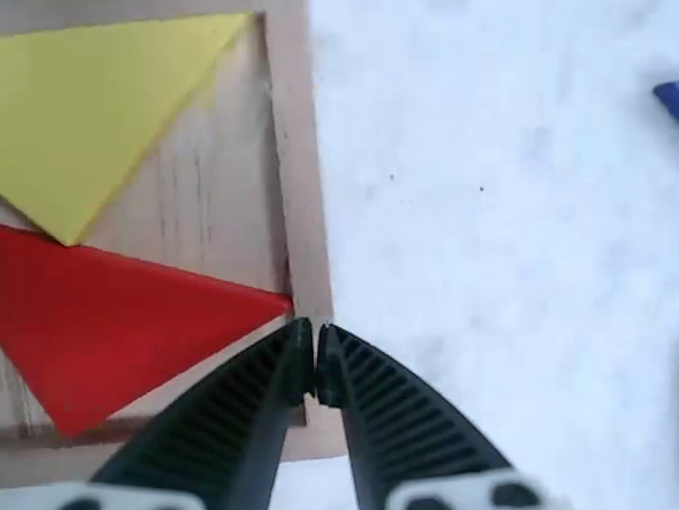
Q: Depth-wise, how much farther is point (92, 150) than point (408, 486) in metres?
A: 0.058
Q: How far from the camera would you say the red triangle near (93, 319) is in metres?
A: 0.142
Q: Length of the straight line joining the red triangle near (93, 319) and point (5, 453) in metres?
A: 0.045
